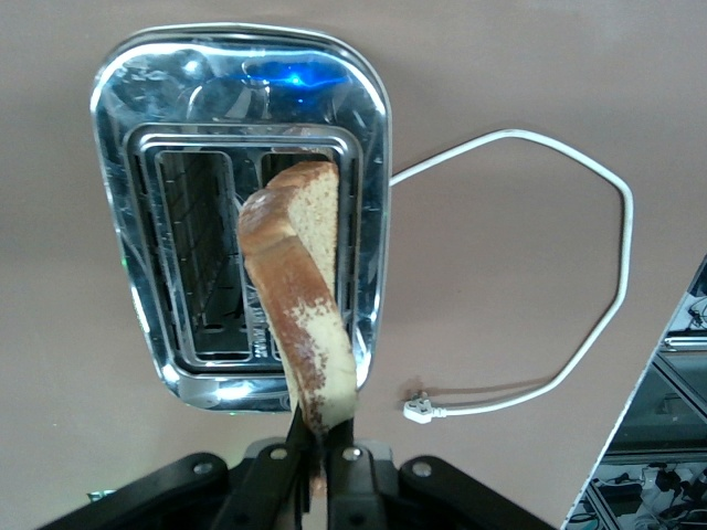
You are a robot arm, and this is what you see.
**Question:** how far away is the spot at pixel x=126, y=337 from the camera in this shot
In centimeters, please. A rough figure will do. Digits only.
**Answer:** 49

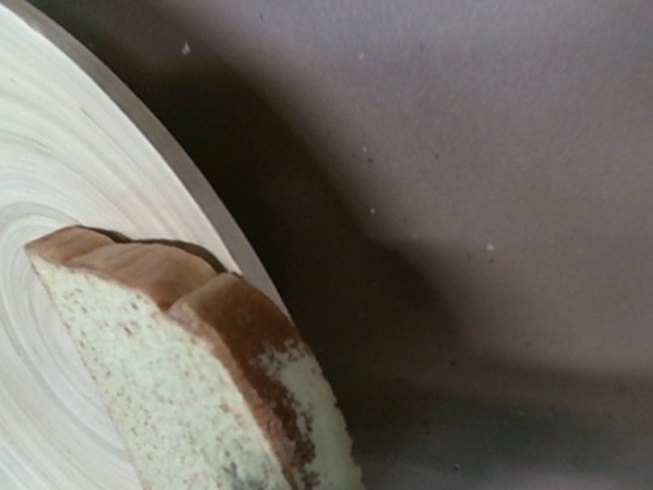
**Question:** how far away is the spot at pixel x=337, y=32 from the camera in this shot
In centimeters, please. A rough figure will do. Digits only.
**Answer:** 15

